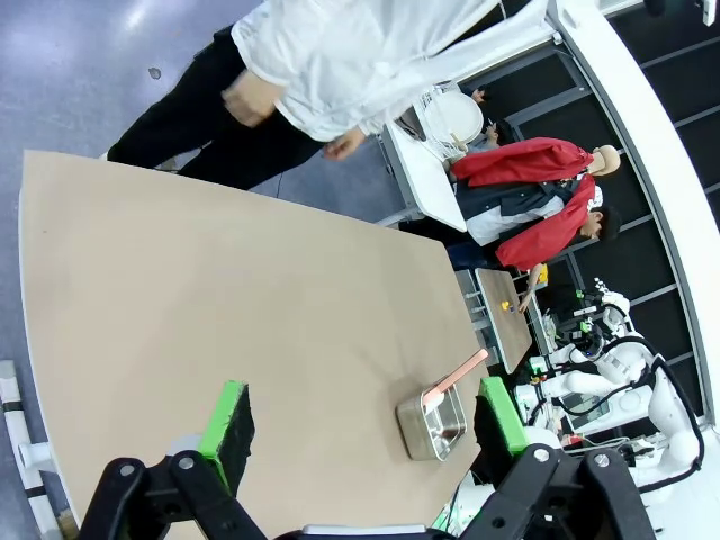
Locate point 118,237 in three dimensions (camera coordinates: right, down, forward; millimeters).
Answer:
(-232, -37, 348)

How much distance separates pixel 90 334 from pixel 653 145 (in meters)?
4.77

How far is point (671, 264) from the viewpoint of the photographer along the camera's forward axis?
3.38 metres

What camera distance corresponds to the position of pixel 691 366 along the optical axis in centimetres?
325.1

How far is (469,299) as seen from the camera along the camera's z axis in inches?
84.10

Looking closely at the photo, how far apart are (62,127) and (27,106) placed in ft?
0.56

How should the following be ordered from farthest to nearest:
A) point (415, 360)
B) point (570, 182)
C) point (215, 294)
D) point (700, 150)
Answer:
point (700, 150) → point (570, 182) → point (415, 360) → point (215, 294)

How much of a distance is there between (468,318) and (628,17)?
16.231 ft

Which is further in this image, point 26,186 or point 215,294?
point 215,294

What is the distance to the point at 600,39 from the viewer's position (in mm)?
3588

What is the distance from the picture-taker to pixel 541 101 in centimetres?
407.9

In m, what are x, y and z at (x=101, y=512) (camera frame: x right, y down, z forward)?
(-0.066, 0.061, 0.078)

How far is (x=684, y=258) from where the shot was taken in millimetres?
3216

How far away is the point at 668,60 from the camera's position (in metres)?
3.25

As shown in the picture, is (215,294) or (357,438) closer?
(215,294)

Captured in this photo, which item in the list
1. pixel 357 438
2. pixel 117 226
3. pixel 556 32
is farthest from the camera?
pixel 556 32

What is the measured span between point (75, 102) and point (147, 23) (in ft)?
2.61

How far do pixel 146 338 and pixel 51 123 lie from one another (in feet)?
4.25

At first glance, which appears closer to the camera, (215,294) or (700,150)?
(215,294)

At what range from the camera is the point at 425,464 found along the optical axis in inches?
26.86

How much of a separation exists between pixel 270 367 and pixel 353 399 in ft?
0.55

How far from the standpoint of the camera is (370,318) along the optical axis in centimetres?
70.5

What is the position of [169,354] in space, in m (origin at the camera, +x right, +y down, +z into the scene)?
(-0.180, 0.074, 0.356)
